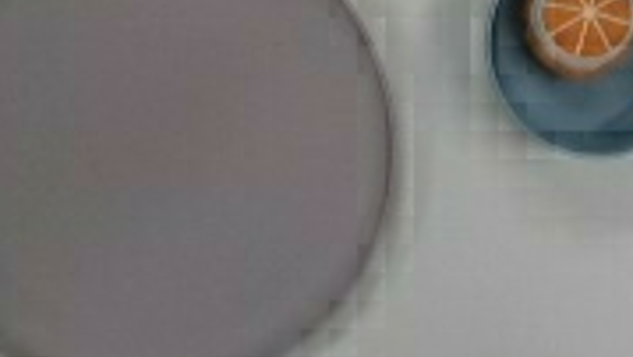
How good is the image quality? It is blurry and low in resolution, with visible blocky compression.
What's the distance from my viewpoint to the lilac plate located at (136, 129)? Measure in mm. 531
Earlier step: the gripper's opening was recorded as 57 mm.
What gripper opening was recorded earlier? 57 mm
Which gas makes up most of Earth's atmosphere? Nitrogen makes up most of Earth's atmosphere.
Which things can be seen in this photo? A large greyish plate, a blue dish and a round orange item with a citrus-slice pattern, all on a pale surface.
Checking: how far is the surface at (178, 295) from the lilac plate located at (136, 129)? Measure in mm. 81
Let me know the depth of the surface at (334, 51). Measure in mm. 523
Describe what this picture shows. Seen from above, a large, empty greyish-mauve round plate sits on a pale surface, with part of a blue dish holding an orange citrus-like item in the upper right corner.
